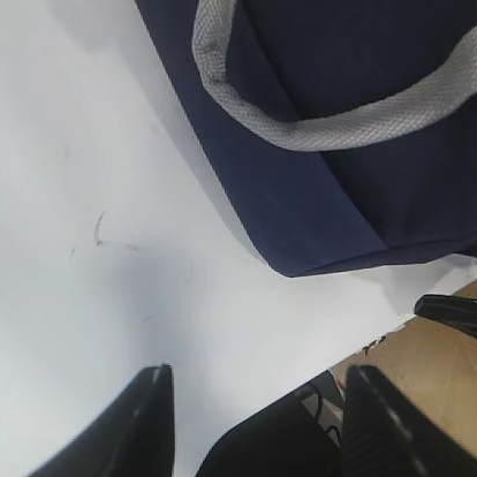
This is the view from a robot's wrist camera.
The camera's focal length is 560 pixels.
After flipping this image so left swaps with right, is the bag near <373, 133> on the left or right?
left

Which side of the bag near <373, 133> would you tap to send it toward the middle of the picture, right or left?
right

